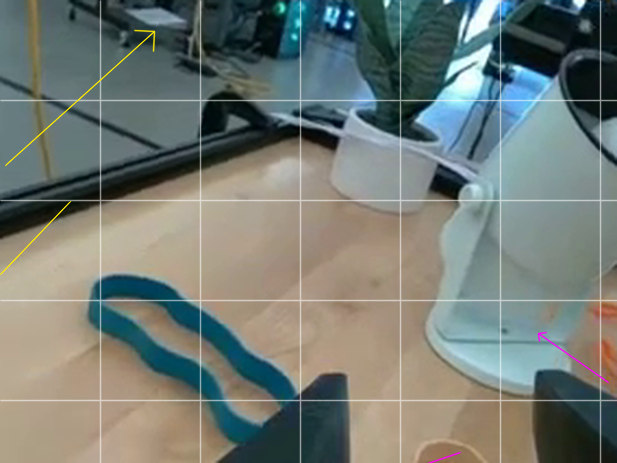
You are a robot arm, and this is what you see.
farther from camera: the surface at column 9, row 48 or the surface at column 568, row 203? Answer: surface at column 9, row 48
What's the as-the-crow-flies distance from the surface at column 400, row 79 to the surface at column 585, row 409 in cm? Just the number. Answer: 56.8
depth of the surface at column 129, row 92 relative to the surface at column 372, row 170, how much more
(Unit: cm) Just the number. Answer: 313.8
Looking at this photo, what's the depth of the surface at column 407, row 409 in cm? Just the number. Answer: 39.1
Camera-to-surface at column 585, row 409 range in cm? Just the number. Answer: 8.5
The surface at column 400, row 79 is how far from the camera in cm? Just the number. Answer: 62.8
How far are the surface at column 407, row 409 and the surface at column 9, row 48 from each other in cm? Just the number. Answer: 392.8
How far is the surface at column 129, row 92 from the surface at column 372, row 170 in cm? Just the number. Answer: 335.3
